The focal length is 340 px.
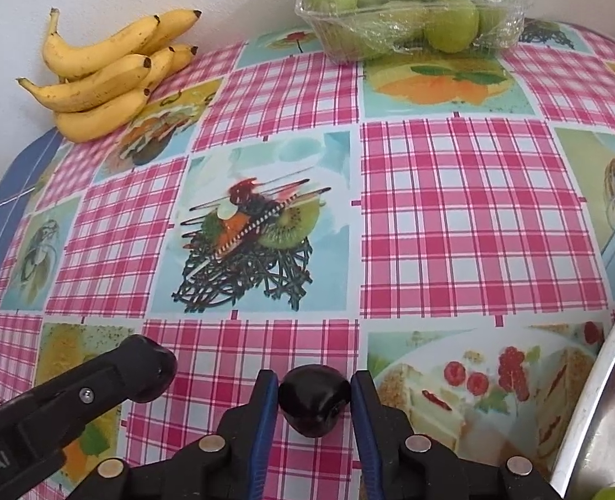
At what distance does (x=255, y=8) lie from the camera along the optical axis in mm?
309

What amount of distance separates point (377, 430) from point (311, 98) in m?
0.219

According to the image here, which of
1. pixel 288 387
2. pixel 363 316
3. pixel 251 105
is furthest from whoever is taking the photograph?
pixel 251 105

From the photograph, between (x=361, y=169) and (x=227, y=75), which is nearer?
(x=361, y=169)

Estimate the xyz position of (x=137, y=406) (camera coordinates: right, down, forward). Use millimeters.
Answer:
(-93, 82, 153)

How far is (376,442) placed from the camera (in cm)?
7.6

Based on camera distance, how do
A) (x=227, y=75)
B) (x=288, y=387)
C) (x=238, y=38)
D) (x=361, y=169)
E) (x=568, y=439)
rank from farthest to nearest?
(x=238, y=38) → (x=227, y=75) → (x=361, y=169) → (x=288, y=387) → (x=568, y=439)

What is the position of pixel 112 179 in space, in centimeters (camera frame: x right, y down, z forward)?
(-17.2, -6.8, 26.3)

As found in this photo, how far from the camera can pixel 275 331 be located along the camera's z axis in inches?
6.02

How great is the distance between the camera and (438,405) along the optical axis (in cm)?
11.8

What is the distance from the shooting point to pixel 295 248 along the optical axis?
172mm

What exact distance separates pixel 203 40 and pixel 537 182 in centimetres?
37.6

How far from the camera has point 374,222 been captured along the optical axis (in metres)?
0.167

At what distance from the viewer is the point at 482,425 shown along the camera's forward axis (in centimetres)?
10.8

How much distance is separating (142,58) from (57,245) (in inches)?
7.65

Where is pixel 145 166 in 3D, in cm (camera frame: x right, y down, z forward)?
(-13.2, -7.1, 25.2)

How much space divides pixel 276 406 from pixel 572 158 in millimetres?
207

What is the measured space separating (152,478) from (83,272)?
8.31 inches

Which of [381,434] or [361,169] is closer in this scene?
[381,434]

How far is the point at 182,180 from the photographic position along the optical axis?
0.227 m

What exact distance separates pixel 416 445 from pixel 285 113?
21.9cm

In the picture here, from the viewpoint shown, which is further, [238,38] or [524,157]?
[238,38]

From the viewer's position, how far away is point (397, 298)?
14.5 cm
